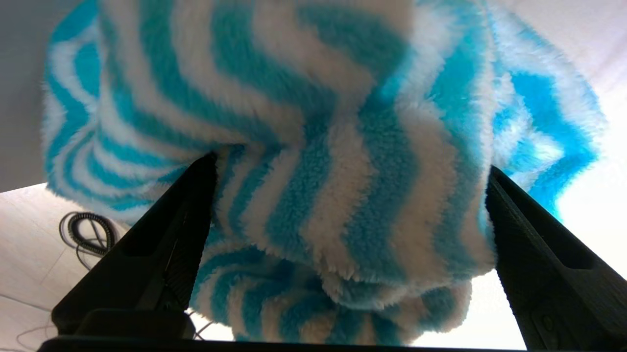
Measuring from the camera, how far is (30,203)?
1.068 m

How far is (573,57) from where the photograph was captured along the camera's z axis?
14.7 centimetres

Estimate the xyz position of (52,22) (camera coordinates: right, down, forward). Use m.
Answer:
(-0.094, -0.056, 0.112)

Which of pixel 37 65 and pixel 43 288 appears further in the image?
pixel 43 288

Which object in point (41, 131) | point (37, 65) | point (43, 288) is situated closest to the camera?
point (37, 65)

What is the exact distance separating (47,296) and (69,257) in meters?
0.229

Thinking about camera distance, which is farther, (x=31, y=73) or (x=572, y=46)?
(x=572, y=46)

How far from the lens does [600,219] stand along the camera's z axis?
0.162 meters

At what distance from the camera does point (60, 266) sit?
1.135 m

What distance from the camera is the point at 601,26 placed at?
0.143 meters

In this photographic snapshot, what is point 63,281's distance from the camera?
45.45 inches

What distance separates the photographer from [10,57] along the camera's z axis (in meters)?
0.108

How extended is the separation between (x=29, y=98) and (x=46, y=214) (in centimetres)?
125.6

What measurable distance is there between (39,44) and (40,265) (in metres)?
1.420

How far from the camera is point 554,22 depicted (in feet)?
0.474

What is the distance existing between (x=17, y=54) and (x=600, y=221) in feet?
0.868

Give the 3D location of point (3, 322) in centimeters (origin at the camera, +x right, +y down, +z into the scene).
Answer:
(-120.7, 55.3, 121.5)

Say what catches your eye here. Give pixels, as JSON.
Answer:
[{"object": "fluffy teal-and-white zigzag-striped cloth", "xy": [313, 146]}]
